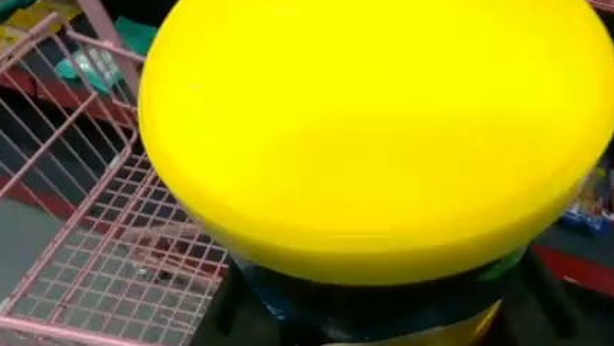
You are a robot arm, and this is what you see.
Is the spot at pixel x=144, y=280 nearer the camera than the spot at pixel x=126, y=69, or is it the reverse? the spot at pixel x=126, y=69
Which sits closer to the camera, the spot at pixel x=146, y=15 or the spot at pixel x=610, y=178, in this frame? the spot at pixel x=610, y=178
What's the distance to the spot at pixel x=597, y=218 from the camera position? 693 millimetres
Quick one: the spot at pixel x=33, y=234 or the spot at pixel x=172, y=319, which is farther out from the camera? the spot at pixel x=33, y=234
